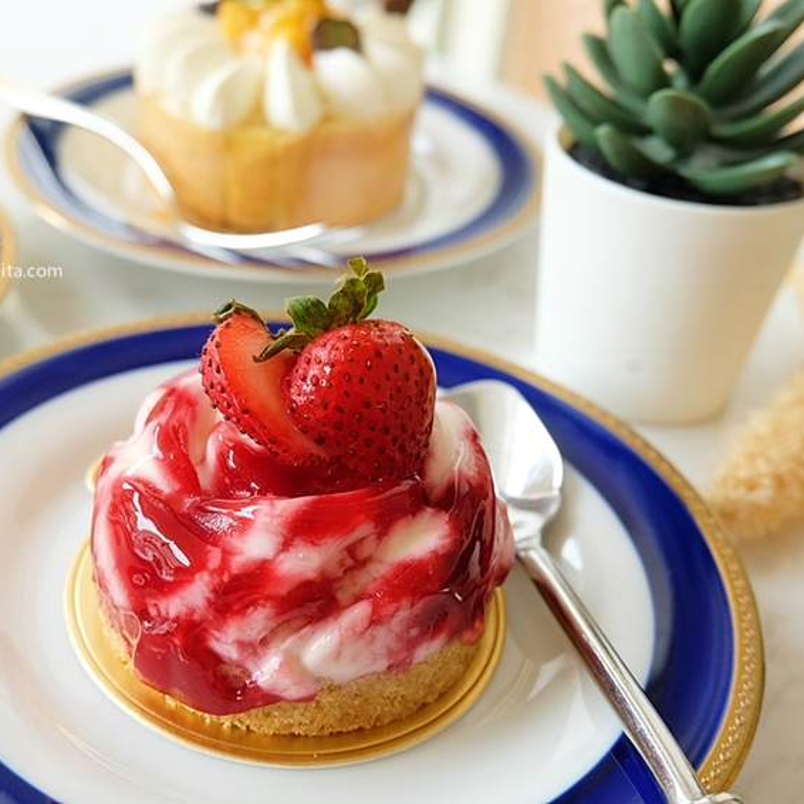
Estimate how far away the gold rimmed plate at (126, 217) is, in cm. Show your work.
Opposite edges: (8, 167), (539, 194)
True size ≈ 19.0 cm
Size in pixels = √((539 − 8)² + (194 − 167)²) = 532 px
Focal length ≈ 1110 px
Depth = focal length × true size / size in pixels = 1110 × 19.0 / 532 = 39.6 cm
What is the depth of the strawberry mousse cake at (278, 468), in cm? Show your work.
Opposite edges: (358, 257), (358, 729)
True size ≈ 8.9 cm
Size in pixels = 729 − 257 = 472 px
Depth = focal length × true size / size in pixels = 1110 × 8.9 / 472 = 20.9 cm
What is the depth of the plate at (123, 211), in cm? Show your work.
Opposite edges: (8, 165), (537, 195)
True size ≈ 19.0 cm
Size in pixels = √((537 − 8)² + (195 − 165)²) = 530 px
Depth = focal length × true size / size in pixels = 1110 × 19.0 / 530 = 39.8 cm
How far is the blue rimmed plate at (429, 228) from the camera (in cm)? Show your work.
Opposite edges: (8, 165), (537, 195)
True size ≈ 19.0 cm
Size in pixels = √((537 − 8)² + (195 − 165)²) = 530 px
Depth = focal length × true size / size in pixels = 1110 × 19.0 / 530 = 39.8 cm
